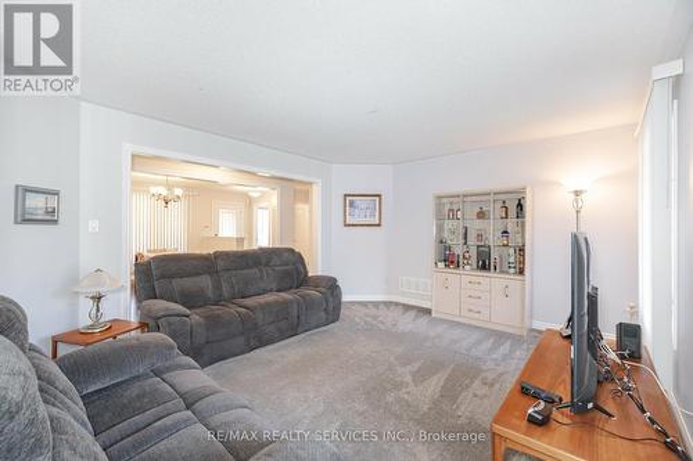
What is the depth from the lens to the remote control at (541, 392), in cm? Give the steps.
Edge pixels: (520, 385), (561, 402)
True size across the view ≈ 18.3 cm
Apparent size = √((561 - 520)² + (402 - 385)²) = 44 px
Focal length ≈ 300 px
Distance from the camera = focal length × true size / apparent size = 300 × 18.3 / 44 = 124.8 cm
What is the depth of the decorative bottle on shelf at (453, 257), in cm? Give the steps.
Edge pixels: (452, 249), (452, 268)
True size across the view ≈ 28.0 cm
Apparent size = 268 - 249 = 19 px
Distance from the camera = focal length × true size / apparent size = 300 × 28.0 / 19 = 442.1 cm
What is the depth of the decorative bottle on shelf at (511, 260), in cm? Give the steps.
Edge pixels: (510, 247), (511, 273)
True size across the view ≈ 35.1 cm
Apparent size = √((511 - 510)² + (273 - 247)²) = 26 px
Distance from the camera = focal length × true size / apparent size = 300 × 35.1 / 26 = 405.0 cm
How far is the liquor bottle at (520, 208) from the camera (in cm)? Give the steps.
Edge pixels: (519, 198), (520, 218)
True size across the view ≈ 27.0 cm
Apparent size = √((520 - 519)² + (218 - 198)²) = 20 px
Distance from the camera = focal length × true size / apparent size = 300 × 27.0 / 20 = 405.0 cm
